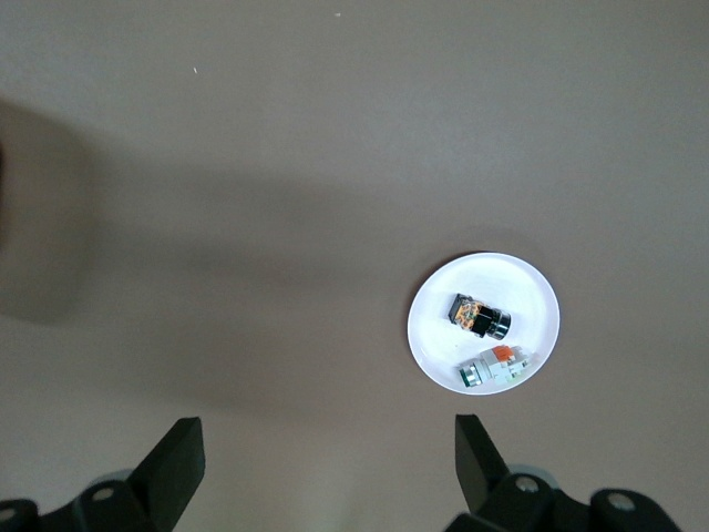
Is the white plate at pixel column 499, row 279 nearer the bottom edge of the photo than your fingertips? No
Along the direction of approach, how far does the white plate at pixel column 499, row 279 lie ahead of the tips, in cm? Around 35.3 centimetres
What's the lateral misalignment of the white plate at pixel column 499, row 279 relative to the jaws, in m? 0.185 metres right
